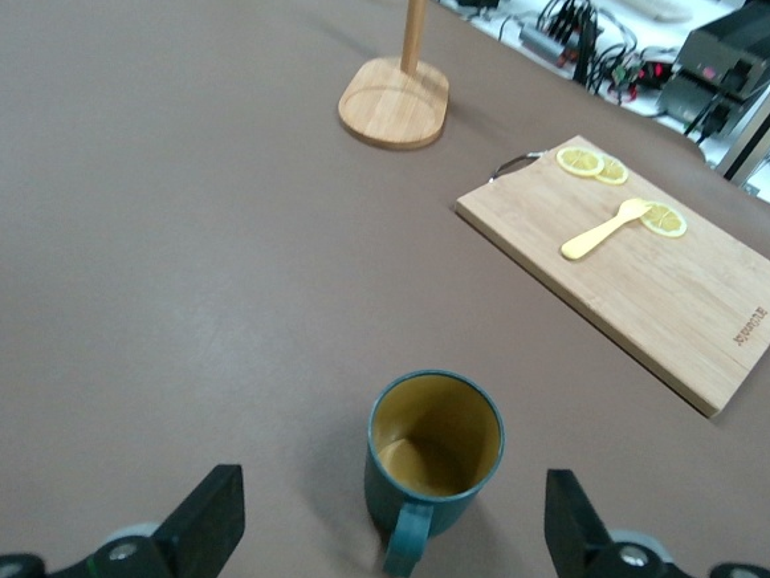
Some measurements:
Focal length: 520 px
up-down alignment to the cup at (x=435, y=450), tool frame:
Down by 2.8 inches.
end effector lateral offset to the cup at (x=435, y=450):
Right by 0.6 inches.
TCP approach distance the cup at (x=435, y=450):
8.8 inches.
